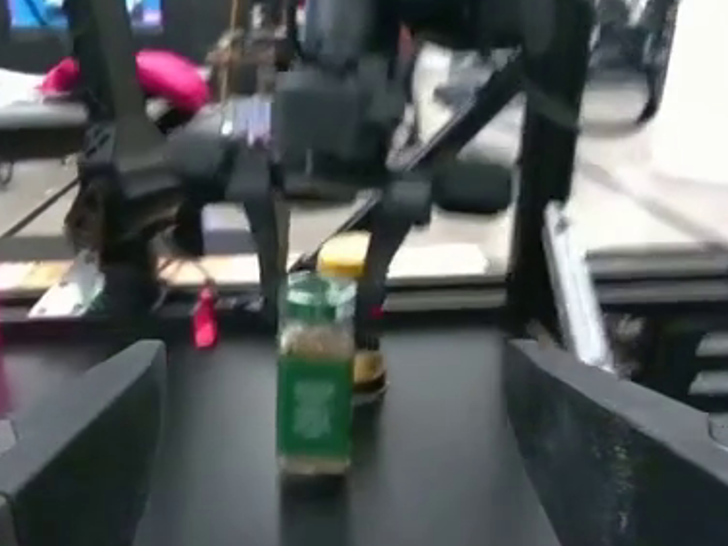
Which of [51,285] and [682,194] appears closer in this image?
[51,285]

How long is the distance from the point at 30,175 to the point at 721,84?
4339 mm

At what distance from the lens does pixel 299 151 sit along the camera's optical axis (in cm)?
31.1

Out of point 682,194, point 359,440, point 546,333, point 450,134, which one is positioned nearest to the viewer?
point 359,440

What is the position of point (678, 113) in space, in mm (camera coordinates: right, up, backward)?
(1782, 920, -3823)

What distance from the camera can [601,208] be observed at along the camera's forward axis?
3383mm

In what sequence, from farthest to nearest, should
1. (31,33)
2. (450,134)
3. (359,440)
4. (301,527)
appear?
(31,33), (450,134), (359,440), (301,527)

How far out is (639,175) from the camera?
3.981 meters

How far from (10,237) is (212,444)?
3.171 m

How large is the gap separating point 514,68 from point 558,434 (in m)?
0.450

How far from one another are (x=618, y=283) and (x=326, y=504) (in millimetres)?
372

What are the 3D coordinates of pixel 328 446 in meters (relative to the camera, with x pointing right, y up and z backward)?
(-0.021, -0.097, -0.356)

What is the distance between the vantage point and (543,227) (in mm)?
553

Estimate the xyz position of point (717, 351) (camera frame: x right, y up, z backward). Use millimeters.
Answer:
(308, -69, -598)

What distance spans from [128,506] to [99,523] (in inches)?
0.40

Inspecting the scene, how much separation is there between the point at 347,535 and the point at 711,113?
13.350ft

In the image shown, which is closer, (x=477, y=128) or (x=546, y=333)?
(x=477, y=128)

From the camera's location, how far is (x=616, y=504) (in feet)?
0.271

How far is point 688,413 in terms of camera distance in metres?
0.083

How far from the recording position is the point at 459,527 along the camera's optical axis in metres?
0.351

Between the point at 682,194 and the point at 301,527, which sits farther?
the point at 682,194

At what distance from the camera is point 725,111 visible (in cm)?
373.4

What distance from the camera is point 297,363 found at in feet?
1.104
